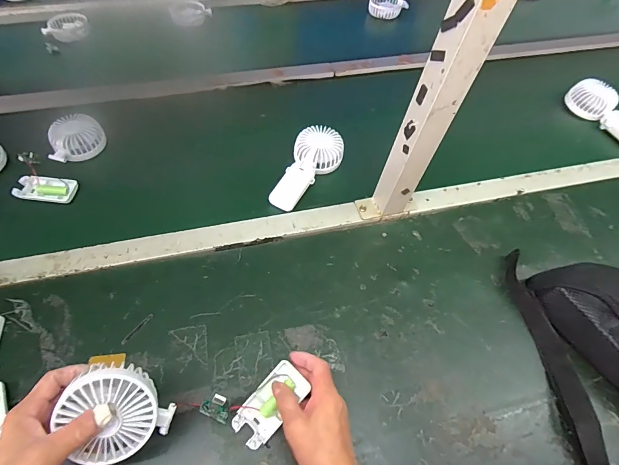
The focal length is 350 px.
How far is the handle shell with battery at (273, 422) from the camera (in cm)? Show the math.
Opposite edges: (305, 377), (245, 445)
Actual size ≈ 10.4 cm
Size in pixels = √((305 - 245)² + (445 - 377)²) = 91 px
Depth = focal length · actual size / size in pixels = 350 · 10.4 / 91 = 40.0 cm
